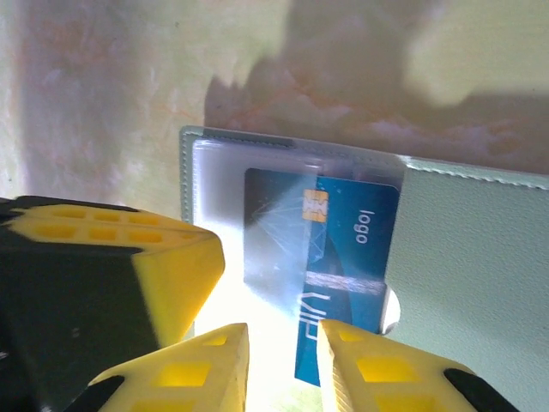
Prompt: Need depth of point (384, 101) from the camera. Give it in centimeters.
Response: 10.7 centimeters.

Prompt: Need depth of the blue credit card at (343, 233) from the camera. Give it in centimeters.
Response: 11.6 centimeters.

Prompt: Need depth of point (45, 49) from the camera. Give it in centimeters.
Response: 22.3 centimeters.

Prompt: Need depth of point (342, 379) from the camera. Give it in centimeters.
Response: 6.1 centimeters.

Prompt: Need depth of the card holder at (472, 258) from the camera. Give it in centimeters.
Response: 9.6 centimeters.

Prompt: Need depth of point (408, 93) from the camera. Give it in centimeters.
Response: 10.3 centimeters.

